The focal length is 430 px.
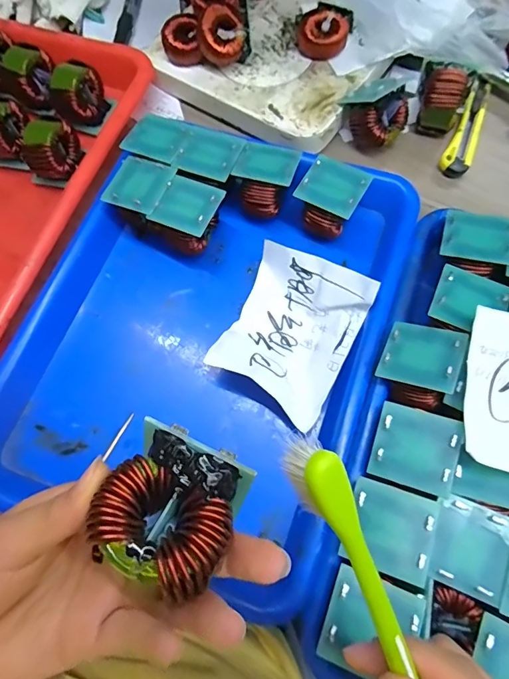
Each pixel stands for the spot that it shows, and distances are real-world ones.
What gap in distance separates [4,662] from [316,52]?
476mm

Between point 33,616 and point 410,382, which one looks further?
point 410,382

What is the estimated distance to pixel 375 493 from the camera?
245 mm

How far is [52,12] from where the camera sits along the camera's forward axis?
440 millimetres

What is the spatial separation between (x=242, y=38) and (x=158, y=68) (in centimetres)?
8.5

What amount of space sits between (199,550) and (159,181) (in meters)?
0.28

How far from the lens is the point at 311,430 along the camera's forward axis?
28.8 centimetres

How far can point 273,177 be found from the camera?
33.2cm

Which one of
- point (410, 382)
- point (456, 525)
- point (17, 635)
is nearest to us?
point (17, 635)

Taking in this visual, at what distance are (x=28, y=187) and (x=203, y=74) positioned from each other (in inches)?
7.62

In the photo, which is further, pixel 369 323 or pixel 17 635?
pixel 369 323

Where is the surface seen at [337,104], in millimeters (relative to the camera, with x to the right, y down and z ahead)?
(73, -208, 378)

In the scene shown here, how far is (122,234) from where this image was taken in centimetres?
37.2

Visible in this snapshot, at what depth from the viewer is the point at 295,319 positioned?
1.101 ft

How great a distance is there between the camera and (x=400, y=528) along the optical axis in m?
0.23

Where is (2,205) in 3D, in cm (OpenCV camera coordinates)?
(-23.3, -12.4, 39.5)

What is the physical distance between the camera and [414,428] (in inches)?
9.96

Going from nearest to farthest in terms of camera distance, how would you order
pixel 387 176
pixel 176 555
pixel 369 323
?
1. pixel 176 555
2. pixel 369 323
3. pixel 387 176

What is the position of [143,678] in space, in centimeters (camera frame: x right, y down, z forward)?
(-6.6, 20.4, 25.7)

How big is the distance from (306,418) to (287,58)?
13.34 inches

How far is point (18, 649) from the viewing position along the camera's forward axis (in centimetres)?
16.6

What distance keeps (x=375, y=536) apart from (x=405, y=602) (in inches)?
1.37

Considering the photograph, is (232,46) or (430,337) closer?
(430,337)
